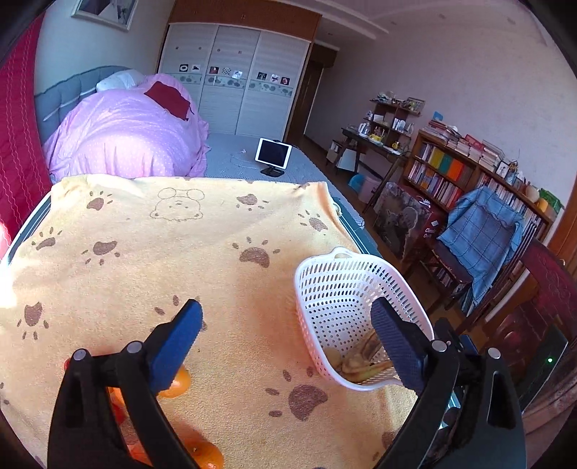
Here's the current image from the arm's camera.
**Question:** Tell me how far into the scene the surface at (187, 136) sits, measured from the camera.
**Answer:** I'd estimate 1181 mm.

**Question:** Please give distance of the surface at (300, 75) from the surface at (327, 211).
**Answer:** It comes to 3604 mm.

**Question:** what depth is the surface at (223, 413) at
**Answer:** Close to 160 mm.

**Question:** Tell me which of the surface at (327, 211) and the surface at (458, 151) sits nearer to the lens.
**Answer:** the surface at (327, 211)

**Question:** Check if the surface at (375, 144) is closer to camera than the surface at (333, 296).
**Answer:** no

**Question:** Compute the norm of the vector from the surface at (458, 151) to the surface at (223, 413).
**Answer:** 2212 mm or so.

